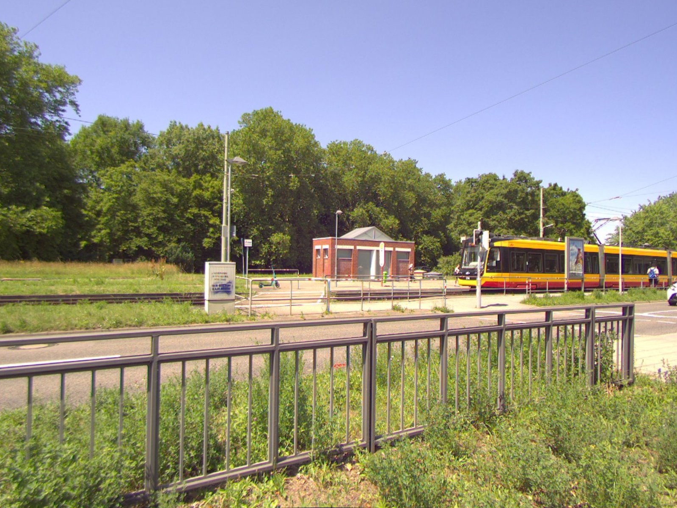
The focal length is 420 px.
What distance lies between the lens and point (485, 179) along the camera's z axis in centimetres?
6786

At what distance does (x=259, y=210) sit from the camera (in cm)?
5536

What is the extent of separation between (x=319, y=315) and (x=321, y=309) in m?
0.73

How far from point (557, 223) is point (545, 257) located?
38.9m

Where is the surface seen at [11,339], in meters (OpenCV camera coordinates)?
(-6.29, 1.57, 7.84)

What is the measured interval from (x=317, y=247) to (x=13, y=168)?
28884mm

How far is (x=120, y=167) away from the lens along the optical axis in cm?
5632

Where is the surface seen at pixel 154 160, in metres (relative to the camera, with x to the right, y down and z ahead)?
(-25.15, -12.29, 56.45)

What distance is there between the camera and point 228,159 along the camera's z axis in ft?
42.3

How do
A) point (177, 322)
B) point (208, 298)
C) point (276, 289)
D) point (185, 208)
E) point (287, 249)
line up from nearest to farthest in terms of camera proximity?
point (177, 322), point (208, 298), point (276, 289), point (185, 208), point (287, 249)

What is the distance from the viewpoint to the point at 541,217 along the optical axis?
2363 inches

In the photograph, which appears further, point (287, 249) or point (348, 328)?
point (287, 249)

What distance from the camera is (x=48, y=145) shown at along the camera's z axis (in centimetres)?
4124

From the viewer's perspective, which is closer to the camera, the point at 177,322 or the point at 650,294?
the point at 177,322

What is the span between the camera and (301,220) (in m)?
58.5

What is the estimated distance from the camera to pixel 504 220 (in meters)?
59.9

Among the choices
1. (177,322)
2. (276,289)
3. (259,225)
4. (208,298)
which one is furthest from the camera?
(259,225)

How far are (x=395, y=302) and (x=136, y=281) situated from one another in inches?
504

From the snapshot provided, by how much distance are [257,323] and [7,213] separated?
113ft

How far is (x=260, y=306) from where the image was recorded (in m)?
13.3

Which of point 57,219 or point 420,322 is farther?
point 57,219

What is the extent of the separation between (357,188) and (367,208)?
156 inches

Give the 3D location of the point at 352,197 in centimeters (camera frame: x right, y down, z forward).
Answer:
(247, -956, 7343)
